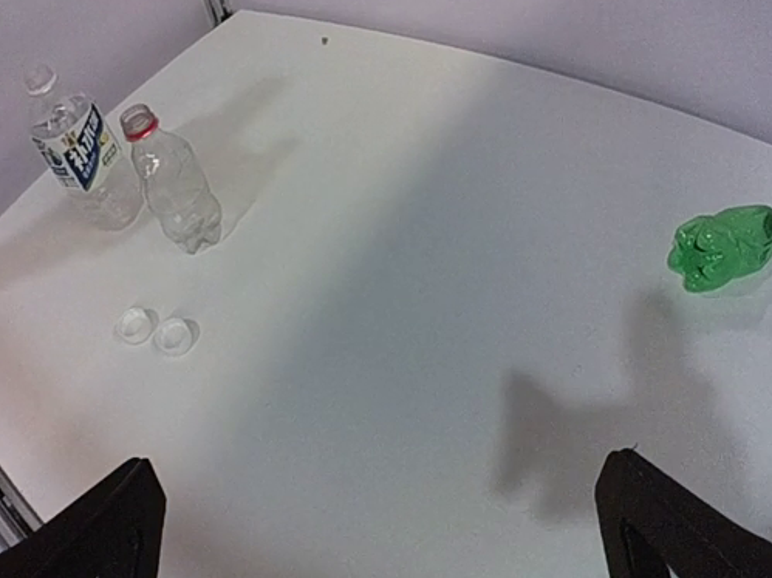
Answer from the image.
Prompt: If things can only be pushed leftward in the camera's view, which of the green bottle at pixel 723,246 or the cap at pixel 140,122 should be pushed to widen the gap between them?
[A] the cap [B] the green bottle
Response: [A] the cap

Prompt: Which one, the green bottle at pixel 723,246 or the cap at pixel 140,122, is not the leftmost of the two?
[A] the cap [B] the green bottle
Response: [B] the green bottle

